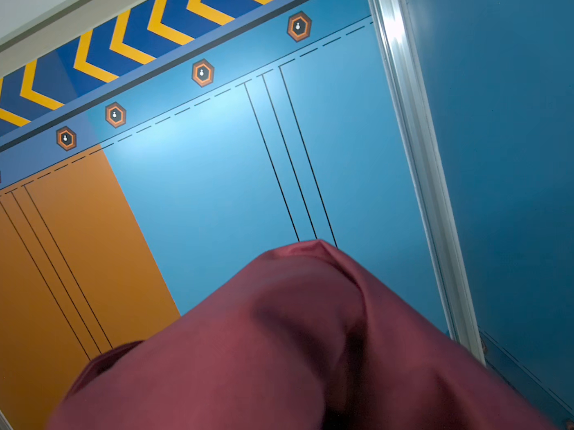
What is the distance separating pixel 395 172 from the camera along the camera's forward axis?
23.06 inches

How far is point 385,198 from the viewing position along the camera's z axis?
1.958ft

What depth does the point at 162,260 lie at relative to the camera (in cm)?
60.0

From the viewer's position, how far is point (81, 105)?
517 mm

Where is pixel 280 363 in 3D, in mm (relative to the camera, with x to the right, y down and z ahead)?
(-2, 33, 65)

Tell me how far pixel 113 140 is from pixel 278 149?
34.5 cm

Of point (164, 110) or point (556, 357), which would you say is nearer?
point (556, 357)

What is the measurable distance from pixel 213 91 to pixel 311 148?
0.723ft

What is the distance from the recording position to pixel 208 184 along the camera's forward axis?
0.57 metres

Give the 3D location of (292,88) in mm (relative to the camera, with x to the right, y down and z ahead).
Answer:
(7, -230, 538)

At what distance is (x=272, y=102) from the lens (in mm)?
541

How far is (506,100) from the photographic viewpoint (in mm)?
359

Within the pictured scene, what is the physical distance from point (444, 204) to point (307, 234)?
10.34 inches

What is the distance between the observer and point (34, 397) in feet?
2.17

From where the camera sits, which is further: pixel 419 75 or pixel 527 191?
pixel 419 75

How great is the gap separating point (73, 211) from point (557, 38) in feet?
2.58

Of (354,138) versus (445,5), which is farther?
(354,138)
